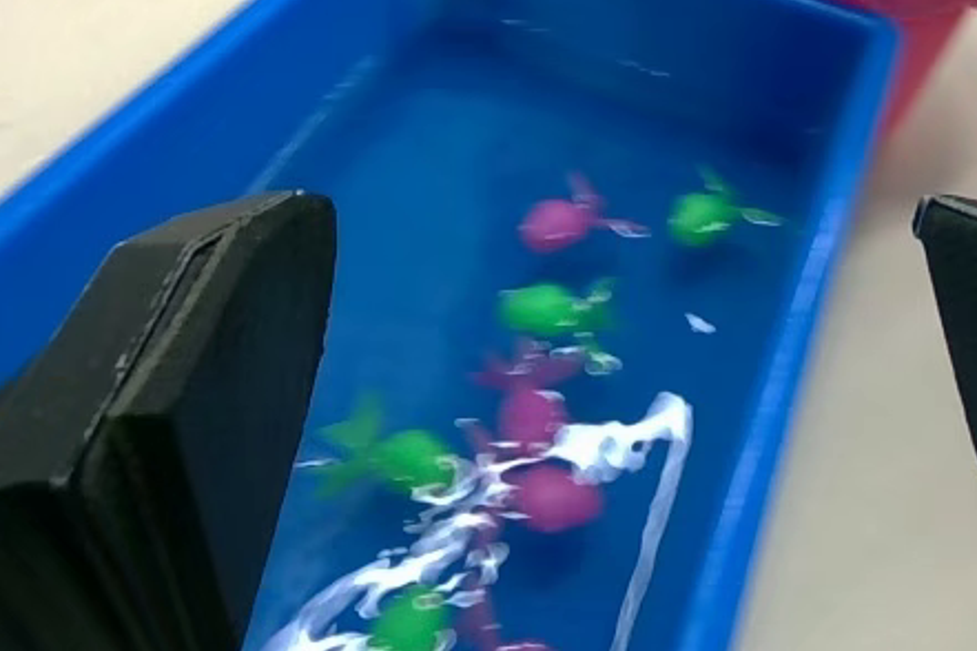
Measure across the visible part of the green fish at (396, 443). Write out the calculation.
Real size: about 3.0 cm
Endpoints: (331, 443), (441, 443)
Apparent size = 441 - 331 = 110 px
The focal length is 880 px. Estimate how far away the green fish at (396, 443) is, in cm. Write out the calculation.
Depth = focal length * real size / apparent size = 880 * 3.0 / 110 = 24.0 cm
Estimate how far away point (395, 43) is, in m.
0.347
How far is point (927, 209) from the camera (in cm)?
9.9
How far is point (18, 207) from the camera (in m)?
0.203
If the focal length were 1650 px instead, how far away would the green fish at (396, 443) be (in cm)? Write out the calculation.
Depth = focal length * real size / apparent size = 1650 * 3.0 / 110 = 45.0 cm
